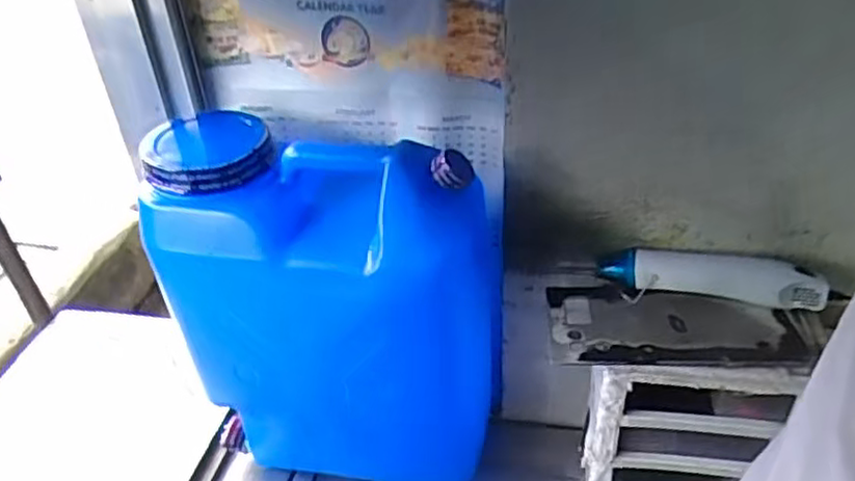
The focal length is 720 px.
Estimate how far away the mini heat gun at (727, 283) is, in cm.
73.4
